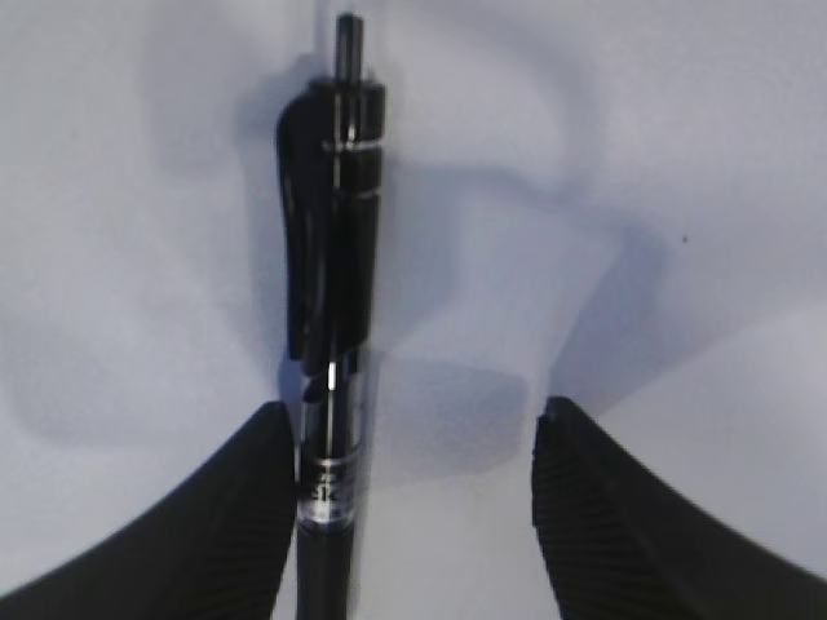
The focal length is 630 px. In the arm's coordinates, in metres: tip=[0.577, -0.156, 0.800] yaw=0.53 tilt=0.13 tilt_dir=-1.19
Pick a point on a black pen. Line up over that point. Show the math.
Black pen: pixel (328, 134)
Going straight down, the gripper lands at: (409, 410)
Offset right in the picture ≈ -0.011 m
Offset up in the picture ≈ 0.056 m
Picture right, in the arm's axes = (cos(yaw), sin(yaw)) = (cos(0.53), sin(0.53)) = (0.863, 0.506)
Picture up, in the arm's axes = (-sin(yaw), cos(yaw)) = (-0.506, 0.863)
Move = offset right × picture right + offset up × picture up = -0.011 × (0.863, 0.506) + 0.056 × (-0.506, 0.863) = (-0.038, 0.043) m
Target = tip + move = (0.577, -0.156) + (-0.038, 0.043) = (0.539, -0.113) m
Distance to move = √((-0.038)² + 0.043²) = 0.057 m
Lined up before moving (within 0.02 m)? 0.057 ≥ 0.02, so no
